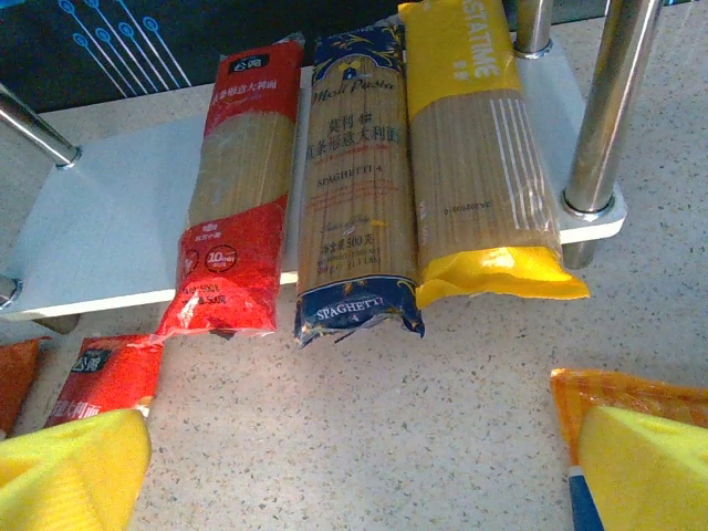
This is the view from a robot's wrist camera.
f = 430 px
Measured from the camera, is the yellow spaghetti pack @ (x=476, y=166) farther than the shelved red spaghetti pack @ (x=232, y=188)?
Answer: No
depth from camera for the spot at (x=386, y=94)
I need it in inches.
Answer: 12.8 in
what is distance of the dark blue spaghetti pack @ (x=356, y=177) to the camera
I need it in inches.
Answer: 11.2 in
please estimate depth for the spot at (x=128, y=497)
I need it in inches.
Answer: 3.4 in
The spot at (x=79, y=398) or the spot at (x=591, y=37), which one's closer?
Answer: The spot at (x=79, y=398)
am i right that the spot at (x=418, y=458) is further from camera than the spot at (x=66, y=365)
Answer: No
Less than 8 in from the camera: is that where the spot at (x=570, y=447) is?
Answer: No
